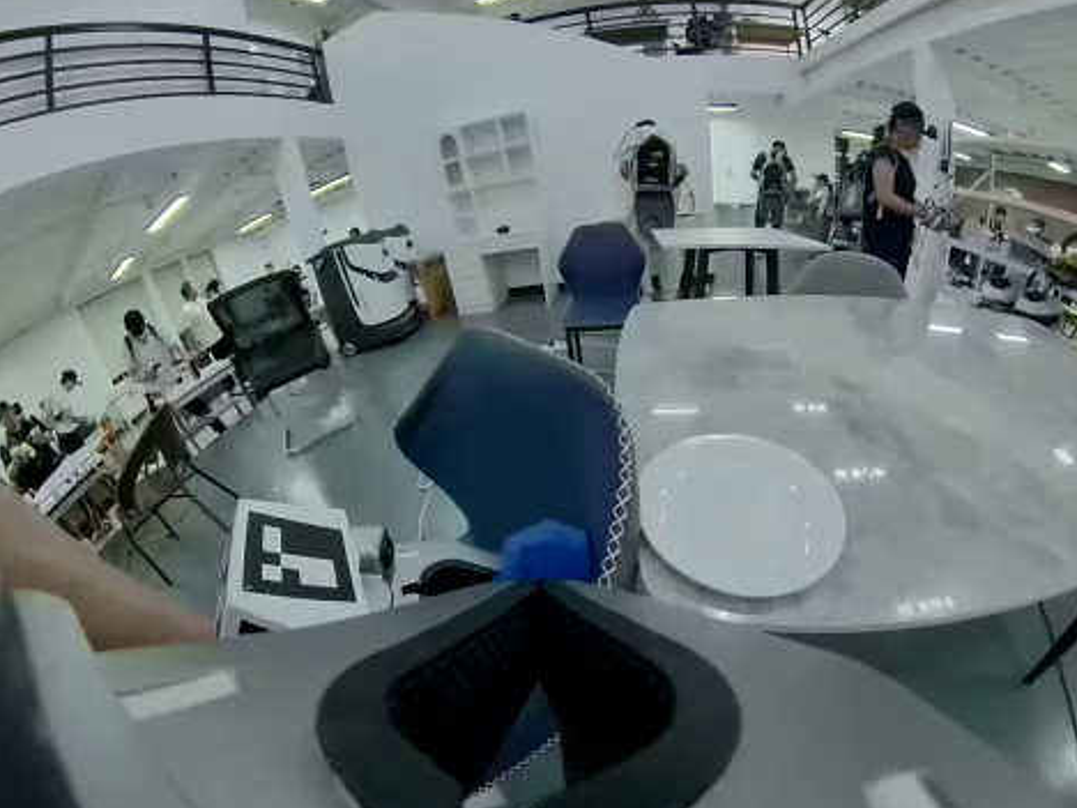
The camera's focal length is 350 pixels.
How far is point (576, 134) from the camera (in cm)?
259.2
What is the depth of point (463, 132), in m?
2.634
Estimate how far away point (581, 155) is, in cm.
268.7
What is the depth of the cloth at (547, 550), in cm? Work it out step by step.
Physical size ~ 5.4 cm
Edges: (502, 550), (590, 550)
Size in the image = 590 - 502 = 88 px
Distance = focal length * physical size / size in the image = 350 * 5.4 / 88 = 21.5 cm
